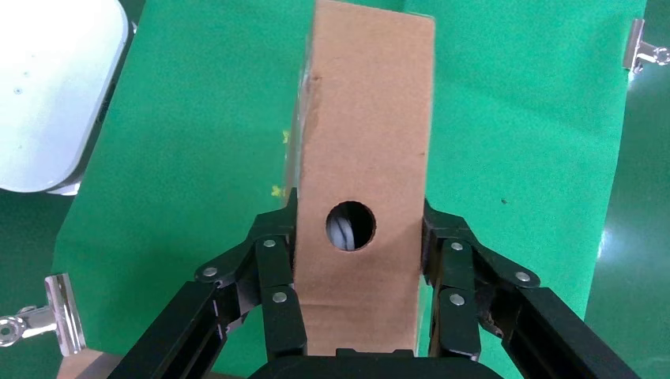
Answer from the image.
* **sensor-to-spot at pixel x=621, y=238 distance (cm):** 41.3
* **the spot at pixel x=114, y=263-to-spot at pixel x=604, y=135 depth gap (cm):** 7.2
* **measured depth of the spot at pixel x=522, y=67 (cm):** 40.9
